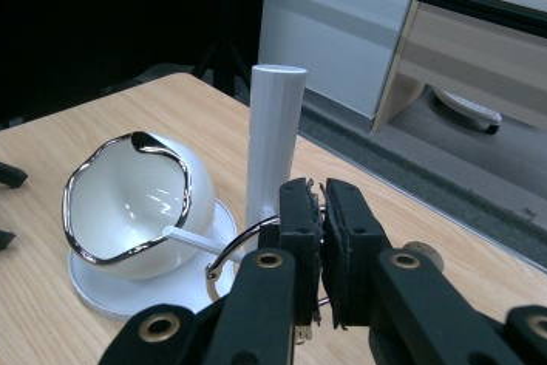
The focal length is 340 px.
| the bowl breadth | 12.4 cm |
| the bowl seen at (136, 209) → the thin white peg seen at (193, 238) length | 19.7 cm |
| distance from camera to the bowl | 35.1 cm |
